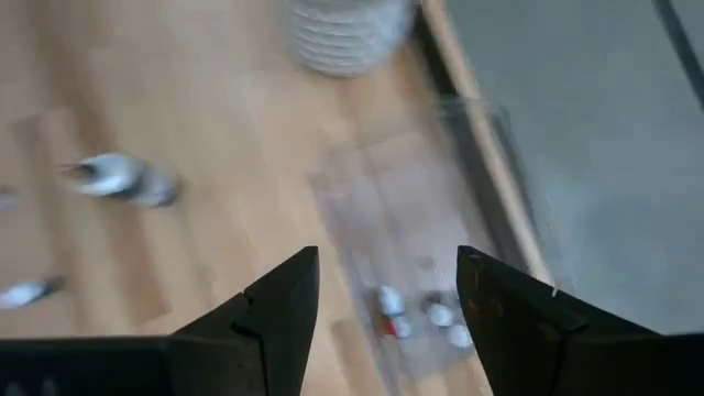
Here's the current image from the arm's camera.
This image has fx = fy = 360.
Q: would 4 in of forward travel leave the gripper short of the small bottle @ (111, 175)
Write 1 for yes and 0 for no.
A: 1
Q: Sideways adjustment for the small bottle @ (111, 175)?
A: left: 7.4 in
